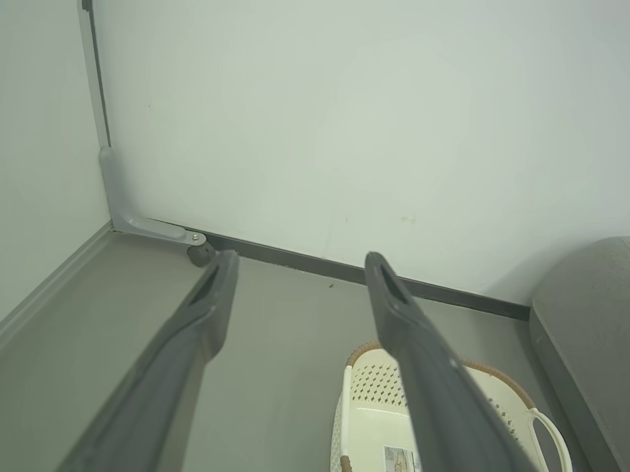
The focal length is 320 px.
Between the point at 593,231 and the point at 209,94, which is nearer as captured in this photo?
the point at 209,94

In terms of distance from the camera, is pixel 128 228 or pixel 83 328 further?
pixel 128 228

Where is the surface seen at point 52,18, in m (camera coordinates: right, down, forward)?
(-0.378, -0.318, 0.430)

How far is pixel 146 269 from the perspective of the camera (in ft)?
2.254

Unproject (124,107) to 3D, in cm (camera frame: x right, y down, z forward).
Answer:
(-37.3, -25.4, 60.6)

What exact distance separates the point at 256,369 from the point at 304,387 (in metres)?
0.092

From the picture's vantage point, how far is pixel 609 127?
21.48 inches

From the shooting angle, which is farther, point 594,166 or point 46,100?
point 594,166

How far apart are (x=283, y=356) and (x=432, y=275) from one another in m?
0.412

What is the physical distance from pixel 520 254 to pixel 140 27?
2.854ft

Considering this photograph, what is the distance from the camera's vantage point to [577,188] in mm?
612

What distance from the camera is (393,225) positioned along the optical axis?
0.704 meters

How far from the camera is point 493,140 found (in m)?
0.581

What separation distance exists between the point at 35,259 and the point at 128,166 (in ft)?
0.897

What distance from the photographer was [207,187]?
693mm

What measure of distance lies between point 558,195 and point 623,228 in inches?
6.59

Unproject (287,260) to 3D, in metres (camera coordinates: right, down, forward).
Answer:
(-0.067, 0.063, 0.782)

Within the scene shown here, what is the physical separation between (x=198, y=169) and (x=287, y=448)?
0.554 m

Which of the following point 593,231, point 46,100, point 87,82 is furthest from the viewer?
point 593,231

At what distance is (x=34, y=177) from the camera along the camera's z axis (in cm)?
46.5

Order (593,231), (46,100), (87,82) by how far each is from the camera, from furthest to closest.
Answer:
(593,231)
(87,82)
(46,100)

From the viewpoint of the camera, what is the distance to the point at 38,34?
41.4 cm

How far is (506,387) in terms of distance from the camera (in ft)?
1.593
